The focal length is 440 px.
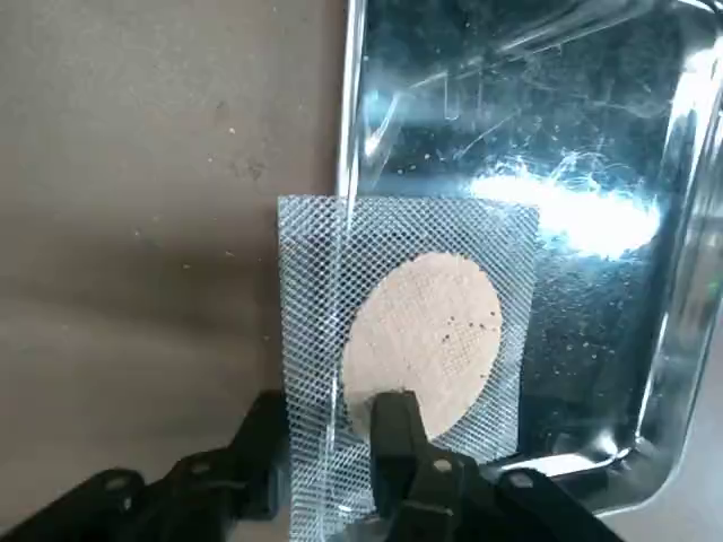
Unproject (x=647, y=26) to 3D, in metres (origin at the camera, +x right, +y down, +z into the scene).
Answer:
(0.126, -0.111, 0.193)

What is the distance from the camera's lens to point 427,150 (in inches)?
6.74

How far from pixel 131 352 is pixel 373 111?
122mm

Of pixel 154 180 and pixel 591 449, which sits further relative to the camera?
pixel 591 449

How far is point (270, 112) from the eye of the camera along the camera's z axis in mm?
149

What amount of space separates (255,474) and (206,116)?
0.11 meters

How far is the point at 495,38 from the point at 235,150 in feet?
0.36

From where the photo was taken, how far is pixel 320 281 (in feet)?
0.45

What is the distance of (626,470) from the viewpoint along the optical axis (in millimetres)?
246

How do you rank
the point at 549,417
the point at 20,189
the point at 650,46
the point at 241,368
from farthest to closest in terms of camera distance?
the point at 549,417 → the point at 650,46 → the point at 241,368 → the point at 20,189

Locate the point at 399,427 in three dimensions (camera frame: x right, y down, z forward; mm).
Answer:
(10, 43, 123)

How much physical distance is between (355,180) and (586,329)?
0.478ft

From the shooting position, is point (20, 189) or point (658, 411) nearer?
point (20, 189)

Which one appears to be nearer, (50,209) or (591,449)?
(50,209)

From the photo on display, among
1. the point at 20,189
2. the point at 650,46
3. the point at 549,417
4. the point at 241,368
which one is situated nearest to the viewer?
the point at 20,189

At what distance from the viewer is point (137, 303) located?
0.15m

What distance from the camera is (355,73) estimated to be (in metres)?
0.15

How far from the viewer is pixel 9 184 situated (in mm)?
130

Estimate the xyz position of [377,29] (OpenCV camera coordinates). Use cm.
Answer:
(0.5, -8.7, 15.4)

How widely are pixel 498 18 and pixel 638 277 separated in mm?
148

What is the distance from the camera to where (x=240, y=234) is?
0.509 feet

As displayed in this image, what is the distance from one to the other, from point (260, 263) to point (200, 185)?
0.03 meters

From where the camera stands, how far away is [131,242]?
0.14 meters
